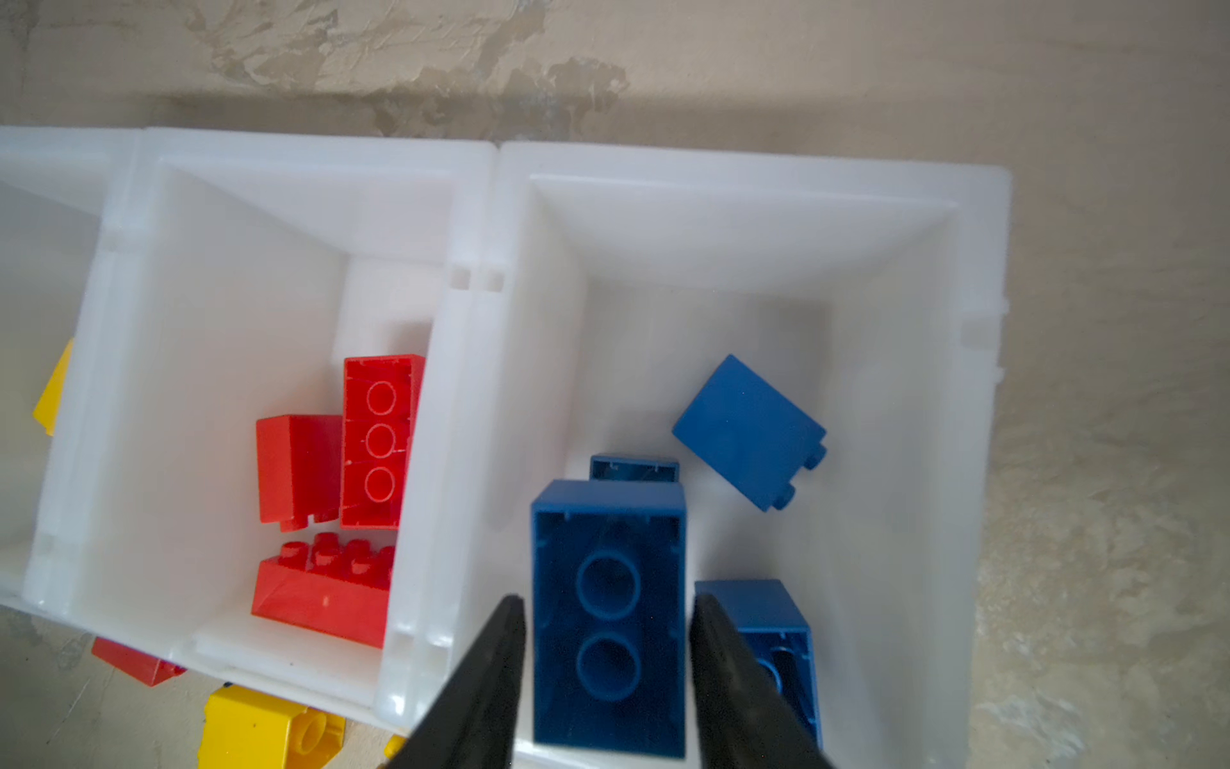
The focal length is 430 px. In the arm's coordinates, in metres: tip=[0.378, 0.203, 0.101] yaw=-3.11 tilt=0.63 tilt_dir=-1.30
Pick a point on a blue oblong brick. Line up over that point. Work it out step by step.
Blue oblong brick: pixel (610, 613)
Where the gripper would land: (610, 628)
Error right in the picture ~ 0.001 m
Error up in the picture ~ 0.006 m
Picture right, in the arm's axes = (cos(yaw), sin(yaw)) = (cos(-3.11), sin(-3.11)) = (-1.000, -0.032)
Picture up, in the arm's axes = (-sin(yaw), cos(yaw)) = (0.032, -1.000)
Move = error right * picture right + error up * picture up = 0.001 * (-1.000, -0.032) + 0.006 * (0.032, -1.000) = (-0.001, -0.006) m
Target = tip + move = (0.378, 0.203) + (-0.001, -0.006) = (0.377, 0.197) m
Length of the move = sqrt((-0.001)**2 + (-0.006)**2) = 0.006 m
Already lined up (within 0.02 m)? 0.006 < 0.02, so yes
